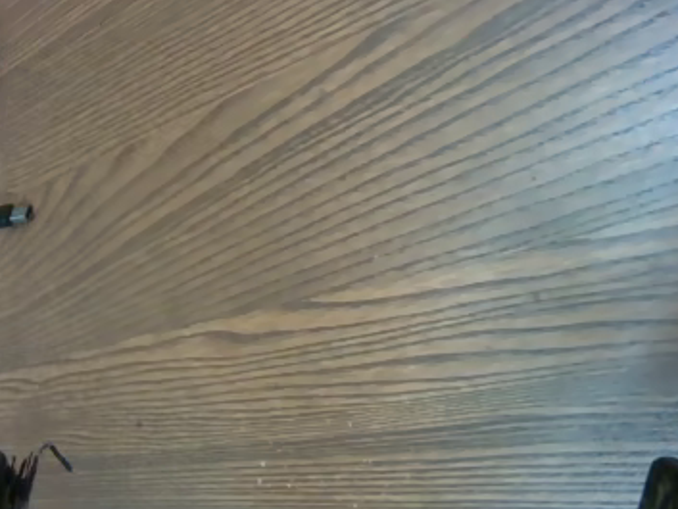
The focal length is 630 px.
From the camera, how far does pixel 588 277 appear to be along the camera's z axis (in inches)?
10.21

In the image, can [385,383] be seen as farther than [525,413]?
Yes

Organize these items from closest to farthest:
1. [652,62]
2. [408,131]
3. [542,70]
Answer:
[652,62] → [542,70] → [408,131]

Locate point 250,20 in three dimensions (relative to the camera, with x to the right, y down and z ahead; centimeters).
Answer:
(-4.8, -12.7, 33.9)

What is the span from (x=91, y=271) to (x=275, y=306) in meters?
0.151

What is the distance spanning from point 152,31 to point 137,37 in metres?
0.013

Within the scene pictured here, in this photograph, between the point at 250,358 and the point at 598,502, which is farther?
the point at 250,358

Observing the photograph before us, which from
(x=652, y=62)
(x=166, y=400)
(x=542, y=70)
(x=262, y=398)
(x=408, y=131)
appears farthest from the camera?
(x=166, y=400)

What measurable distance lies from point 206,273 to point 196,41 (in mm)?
134

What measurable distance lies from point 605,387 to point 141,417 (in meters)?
0.281

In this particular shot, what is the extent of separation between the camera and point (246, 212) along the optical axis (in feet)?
1.138

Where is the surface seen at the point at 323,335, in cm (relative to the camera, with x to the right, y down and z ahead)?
(-0.8, 4.2, 32.6)

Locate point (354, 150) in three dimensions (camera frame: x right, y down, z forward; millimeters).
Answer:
(8, -52, 311)

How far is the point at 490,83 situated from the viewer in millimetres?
275

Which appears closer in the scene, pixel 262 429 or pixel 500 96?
pixel 500 96

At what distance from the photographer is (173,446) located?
38.6cm

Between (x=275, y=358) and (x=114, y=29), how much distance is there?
0.756 feet

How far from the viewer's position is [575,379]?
264 millimetres

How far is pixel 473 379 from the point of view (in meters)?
0.287

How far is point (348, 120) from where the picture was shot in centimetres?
31.2

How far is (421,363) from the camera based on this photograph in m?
0.299

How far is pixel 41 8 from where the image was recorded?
1.398 feet
